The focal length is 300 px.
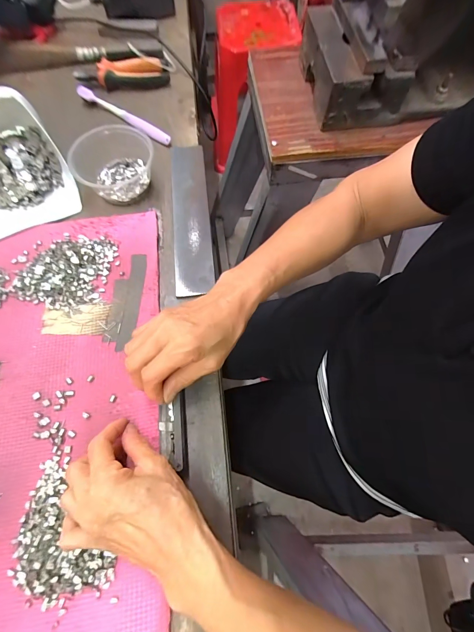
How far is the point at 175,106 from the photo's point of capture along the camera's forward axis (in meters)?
0.484

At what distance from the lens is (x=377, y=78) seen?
45.5cm

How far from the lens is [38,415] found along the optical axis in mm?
304

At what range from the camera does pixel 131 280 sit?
0.364m

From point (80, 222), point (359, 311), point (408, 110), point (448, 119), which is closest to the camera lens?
point (448, 119)

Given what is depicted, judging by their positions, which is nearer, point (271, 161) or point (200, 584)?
point (200, 584)

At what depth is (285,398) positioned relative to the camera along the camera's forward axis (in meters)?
0.509

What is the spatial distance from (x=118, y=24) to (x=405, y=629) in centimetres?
147.0

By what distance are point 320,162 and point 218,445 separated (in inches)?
19.24

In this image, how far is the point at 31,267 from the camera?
36.3cm

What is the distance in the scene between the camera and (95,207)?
419 millimetres

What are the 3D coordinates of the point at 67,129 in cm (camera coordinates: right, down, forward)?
(-28.4, -31.3, 49.8)

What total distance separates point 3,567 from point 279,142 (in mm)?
642

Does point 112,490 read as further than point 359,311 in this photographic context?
No

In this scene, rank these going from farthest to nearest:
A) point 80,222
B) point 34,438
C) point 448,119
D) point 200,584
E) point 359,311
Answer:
point 359,311, point 80,222, point 34,438, point 448,119, point 200,584

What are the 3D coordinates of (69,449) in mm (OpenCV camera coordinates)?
(-167, 133, 296)

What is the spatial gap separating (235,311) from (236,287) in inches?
1.06

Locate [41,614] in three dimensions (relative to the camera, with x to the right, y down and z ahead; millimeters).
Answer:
(-165, 252, 250)

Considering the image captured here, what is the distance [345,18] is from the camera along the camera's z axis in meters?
0.519

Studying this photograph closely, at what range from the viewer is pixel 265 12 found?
105.1 centimetres

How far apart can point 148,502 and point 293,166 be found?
1.746 feet

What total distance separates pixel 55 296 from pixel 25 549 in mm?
247

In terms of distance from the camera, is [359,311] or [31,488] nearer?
[31,488]
